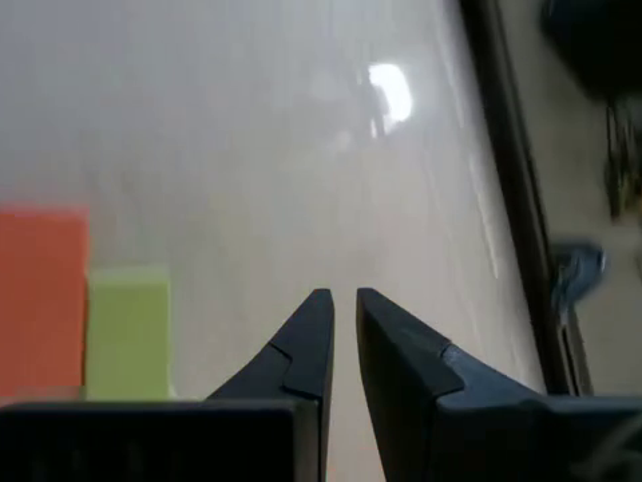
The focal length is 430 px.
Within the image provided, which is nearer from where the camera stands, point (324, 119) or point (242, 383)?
point (242, 383)

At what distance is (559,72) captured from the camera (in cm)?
200.3

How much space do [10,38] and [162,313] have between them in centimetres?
10.8

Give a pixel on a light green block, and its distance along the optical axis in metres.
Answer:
(127, 330), 0.152 metres

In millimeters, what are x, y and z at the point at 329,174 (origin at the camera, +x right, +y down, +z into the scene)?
(4, -34, 223)

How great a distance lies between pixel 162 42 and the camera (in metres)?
0.17

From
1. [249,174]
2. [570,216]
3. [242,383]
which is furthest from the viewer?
[570,216]

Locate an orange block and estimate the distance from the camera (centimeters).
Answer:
(31, 301), 13.6 centimeters

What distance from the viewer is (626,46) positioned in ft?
5.99

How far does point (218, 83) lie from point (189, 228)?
0.07 metres

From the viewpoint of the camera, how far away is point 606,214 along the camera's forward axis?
2269 mm

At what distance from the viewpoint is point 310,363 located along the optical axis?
0.07 metres

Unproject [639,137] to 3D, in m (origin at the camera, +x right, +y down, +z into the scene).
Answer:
(1.822, -0.592, 2.489)

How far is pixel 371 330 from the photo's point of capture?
91 millimetres

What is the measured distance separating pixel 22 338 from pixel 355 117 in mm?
179

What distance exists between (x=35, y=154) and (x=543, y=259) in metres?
0.32

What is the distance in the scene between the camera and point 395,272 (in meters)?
0.25

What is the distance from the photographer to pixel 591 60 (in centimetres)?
195.1
